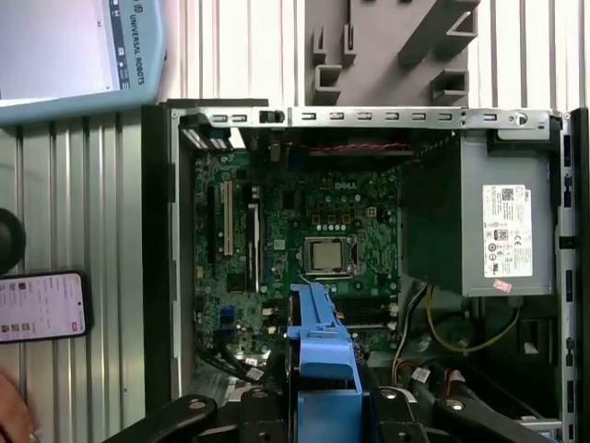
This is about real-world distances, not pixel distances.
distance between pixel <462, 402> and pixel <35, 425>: 52.9 cm
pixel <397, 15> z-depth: 45.2 cm
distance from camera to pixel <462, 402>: 11.1 cm
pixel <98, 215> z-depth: 44.5 cm
